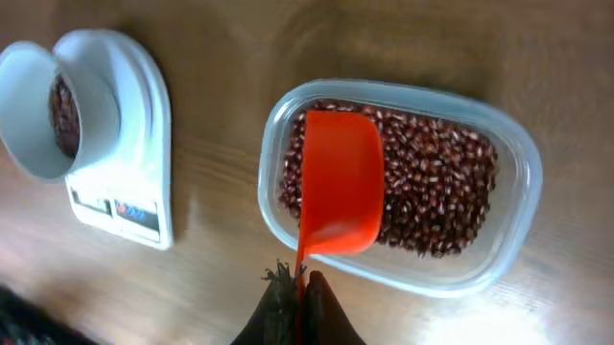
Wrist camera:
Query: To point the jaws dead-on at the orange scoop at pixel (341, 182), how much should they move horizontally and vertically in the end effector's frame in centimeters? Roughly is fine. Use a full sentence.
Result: Pointing the fingers straight at the orange scoop at pixel (341, 182) calls for a shift of 1 centimetre to the right and 3 centimetres up.
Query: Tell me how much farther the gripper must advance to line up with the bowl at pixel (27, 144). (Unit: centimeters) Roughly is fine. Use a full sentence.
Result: In the gripper's forward direction, the gap from the tips to the bowl at pixel (27, 144) measures 22 centimetres.
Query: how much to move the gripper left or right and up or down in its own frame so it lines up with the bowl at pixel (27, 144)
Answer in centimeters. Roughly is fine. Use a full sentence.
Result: To line the gripper up with the bowl at pixel (27, 144) in its own frame, it should move 28 centimetres to the left and 3 centimetres down.
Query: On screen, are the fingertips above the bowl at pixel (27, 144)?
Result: No.
